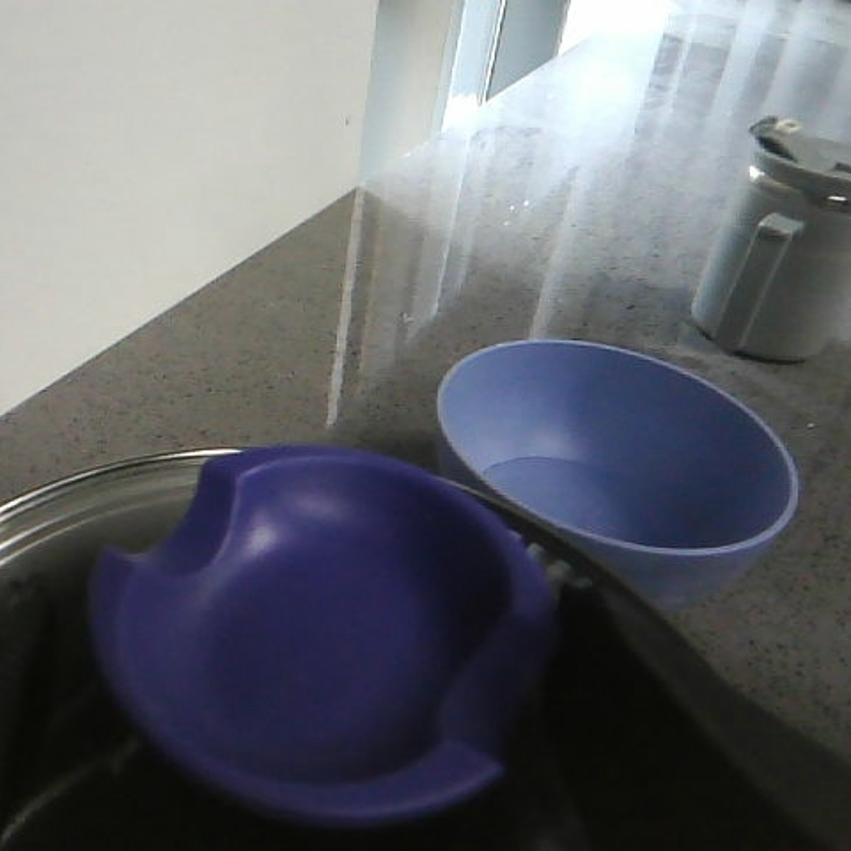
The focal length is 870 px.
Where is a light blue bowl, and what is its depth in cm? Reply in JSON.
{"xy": [649, 468], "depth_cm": 43.4}
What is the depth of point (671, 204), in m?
0.783
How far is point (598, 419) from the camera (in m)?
0.446
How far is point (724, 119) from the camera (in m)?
1.025
